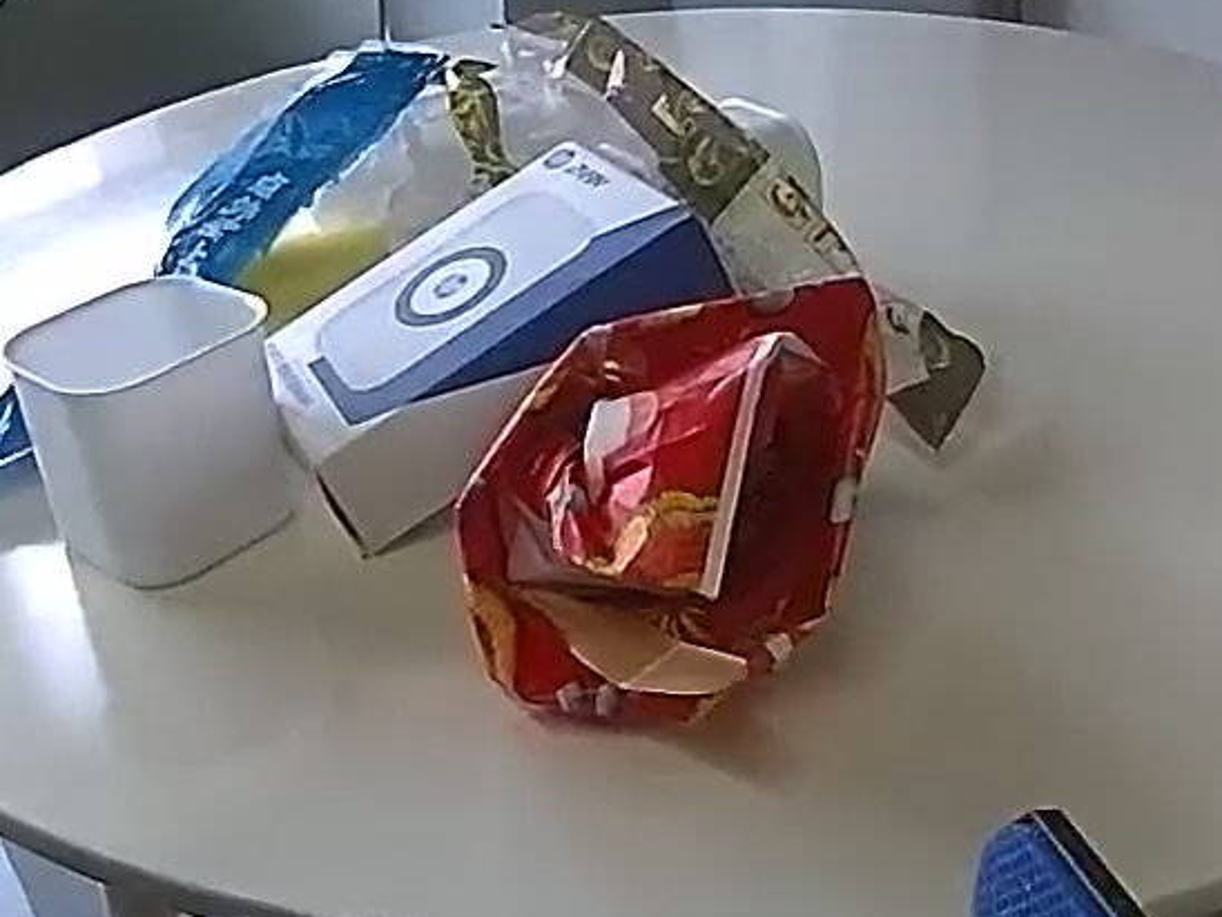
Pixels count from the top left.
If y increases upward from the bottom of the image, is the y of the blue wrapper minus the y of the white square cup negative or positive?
positive
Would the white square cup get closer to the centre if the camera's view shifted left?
yes
